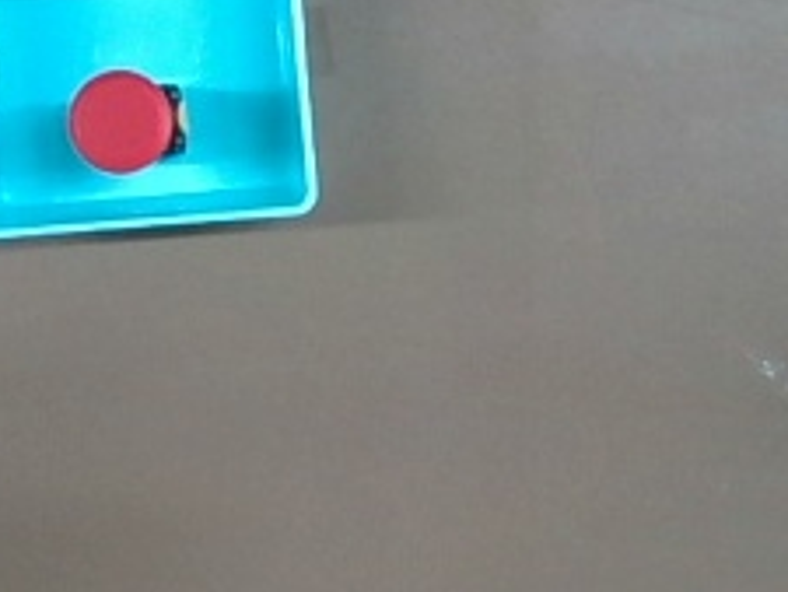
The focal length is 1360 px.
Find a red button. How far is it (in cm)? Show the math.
Pixel: (124, 113)
Endpoints: (71, 122), (176, 122)
Apparent span = 176 − 71 = 105 px
Physical span ≈ 3.9 cm
Distance from the camera = focal length × physical span / apparent span = 1360 × 3.9 / 105 = 50.5 cm
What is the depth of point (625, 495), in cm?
58.4
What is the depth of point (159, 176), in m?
0.582
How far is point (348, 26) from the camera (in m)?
0.582
